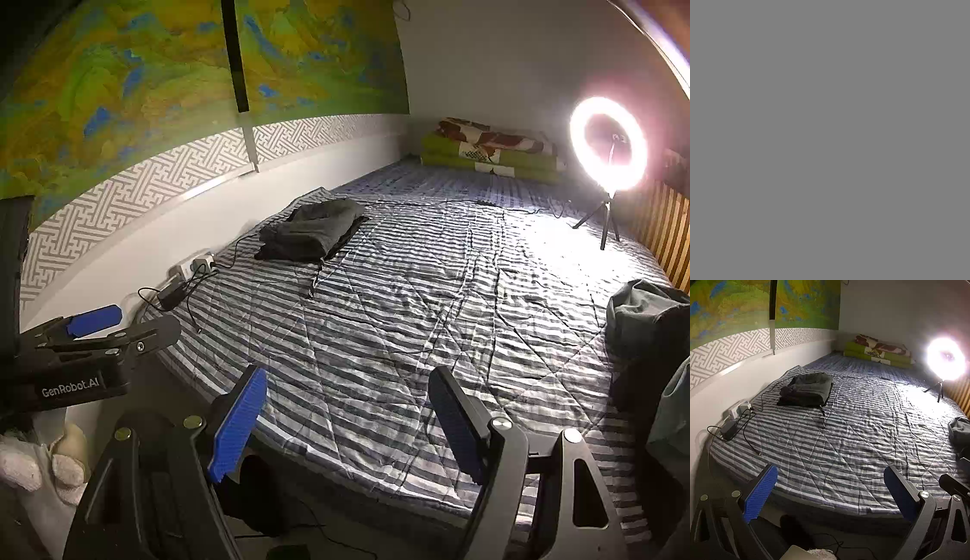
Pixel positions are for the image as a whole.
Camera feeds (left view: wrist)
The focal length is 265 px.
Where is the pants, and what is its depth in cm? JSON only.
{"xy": [310, 233], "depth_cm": 59.3}
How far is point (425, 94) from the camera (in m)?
1.333
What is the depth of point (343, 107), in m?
0.943
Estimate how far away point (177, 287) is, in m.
0.562
